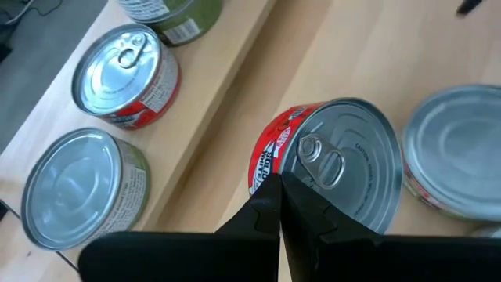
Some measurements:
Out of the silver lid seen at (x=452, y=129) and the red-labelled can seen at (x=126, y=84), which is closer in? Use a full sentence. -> Checking the silver lid seen at (x=452, y=129) against the red-labelled can seen at (x=126, y=84), the one with less depth is the silver lid.
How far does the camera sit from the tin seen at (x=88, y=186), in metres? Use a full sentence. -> In camera coordinates, the tin seen at (x=88, y=186) has a depth of 0.169m.
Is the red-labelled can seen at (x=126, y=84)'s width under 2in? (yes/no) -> no
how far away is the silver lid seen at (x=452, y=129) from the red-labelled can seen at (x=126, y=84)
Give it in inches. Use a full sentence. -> The red-labelled can seen at (x=126, y=84) and the silver lid seen at (x=452, y=129) are 9.2in apart.
